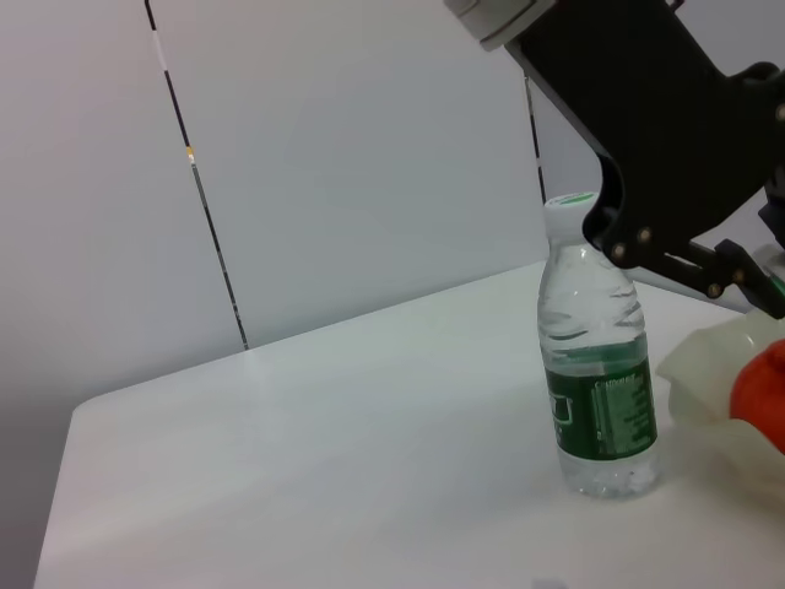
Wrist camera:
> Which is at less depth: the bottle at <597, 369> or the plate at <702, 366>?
The bottle
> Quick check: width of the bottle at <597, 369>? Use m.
0.059 meters
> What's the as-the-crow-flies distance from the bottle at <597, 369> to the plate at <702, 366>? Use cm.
10.9 centimeters
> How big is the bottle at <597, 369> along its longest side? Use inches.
7.0 inches
